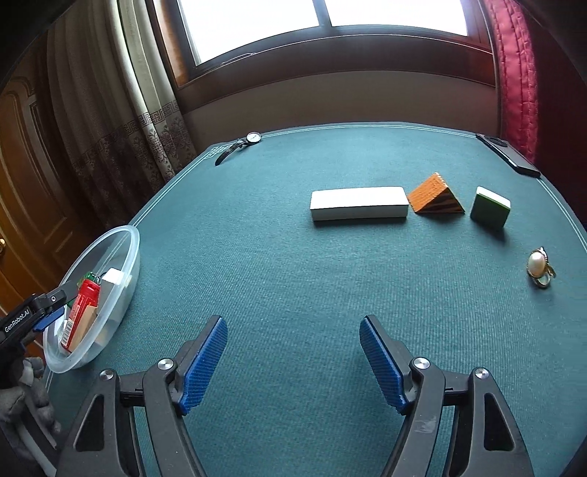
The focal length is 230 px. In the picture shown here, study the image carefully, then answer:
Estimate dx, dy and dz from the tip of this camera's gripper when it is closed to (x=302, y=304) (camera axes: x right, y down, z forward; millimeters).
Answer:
(4, -4, 28)

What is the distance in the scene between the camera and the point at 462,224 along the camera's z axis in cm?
17.1

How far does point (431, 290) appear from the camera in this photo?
0.139 m

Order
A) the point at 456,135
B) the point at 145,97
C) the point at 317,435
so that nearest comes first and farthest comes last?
the point at 317,435
the point at 456,135
the point at 145,97

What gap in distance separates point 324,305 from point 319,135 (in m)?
0.359

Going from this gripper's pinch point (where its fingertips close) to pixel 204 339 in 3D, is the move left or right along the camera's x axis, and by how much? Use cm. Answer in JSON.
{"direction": "left", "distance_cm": 4.1}

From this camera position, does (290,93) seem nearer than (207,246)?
No

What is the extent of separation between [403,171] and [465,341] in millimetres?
215

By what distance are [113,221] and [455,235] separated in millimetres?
1207

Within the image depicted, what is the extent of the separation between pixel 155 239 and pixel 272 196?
17.4cm

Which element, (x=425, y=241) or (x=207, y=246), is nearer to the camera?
(x=425, y=241)

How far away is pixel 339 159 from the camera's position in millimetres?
296

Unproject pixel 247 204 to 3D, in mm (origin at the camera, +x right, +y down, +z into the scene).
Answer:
(-57, -64, 262)

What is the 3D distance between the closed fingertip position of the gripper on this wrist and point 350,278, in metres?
0.056

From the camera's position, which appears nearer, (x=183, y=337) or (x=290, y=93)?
(x=183, y=337)

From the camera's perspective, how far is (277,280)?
176mm

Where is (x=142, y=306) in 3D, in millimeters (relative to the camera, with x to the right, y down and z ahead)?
(-158, 50, 190)

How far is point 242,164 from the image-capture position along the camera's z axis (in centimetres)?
36.7

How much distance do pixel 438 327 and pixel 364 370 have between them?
0.186 feet

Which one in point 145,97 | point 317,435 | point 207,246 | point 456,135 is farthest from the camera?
point 145,97

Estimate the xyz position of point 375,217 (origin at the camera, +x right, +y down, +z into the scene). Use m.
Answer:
(0.074, -0.038, 0.196)

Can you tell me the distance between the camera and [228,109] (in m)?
0.622

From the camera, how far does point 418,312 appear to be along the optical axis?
0.131 metres

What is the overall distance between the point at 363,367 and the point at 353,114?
65.2cm

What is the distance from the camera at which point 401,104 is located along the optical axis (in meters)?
0.471

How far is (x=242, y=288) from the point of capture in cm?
17.8

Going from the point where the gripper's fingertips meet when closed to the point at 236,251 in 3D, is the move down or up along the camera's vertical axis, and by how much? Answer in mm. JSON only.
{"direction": "up", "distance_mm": 42}
